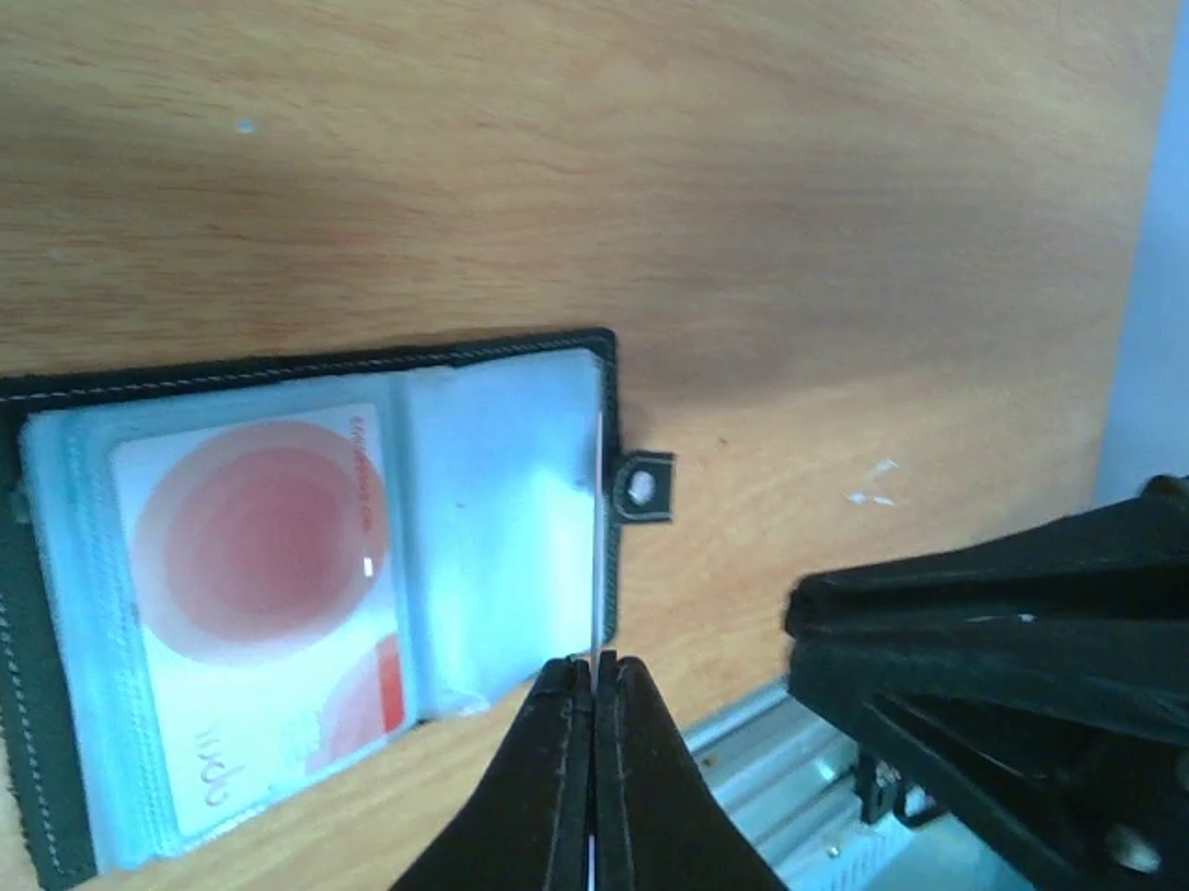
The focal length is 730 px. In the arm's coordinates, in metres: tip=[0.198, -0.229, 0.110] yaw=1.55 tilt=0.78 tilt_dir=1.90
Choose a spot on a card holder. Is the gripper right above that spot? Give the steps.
Card holder: at (378, 529)
Where the gripper would land: (319, 529)
Gap right in the image ~ 0.014 m
Gap up in the image ~ -0.004 m
Image right, in the arm's axes = (cos(yaw), sin(yaw)) = (cos(1.55), sin(1.55)) = (0.021, 1.000)
Image up, in the arm's axes = (-sin(yaw), cos(yaw)) = (-1.000, 0.021)
Move = gap right * image right + gap up * image up = 0.014 * (0.021, 1.000) + (-0.004) * (-1.000, 0.021) = (0.004, 0.014) m
Target = tip + move = (0.198, -0.229) + (0.004, 0.014) = (0.202, -0.215) m
Length of the move = sqrt(0.004**2 + 0.014**2) = 0.015 m
Lined up (within 0.02 m)? 0.015 < 0.02, so yes
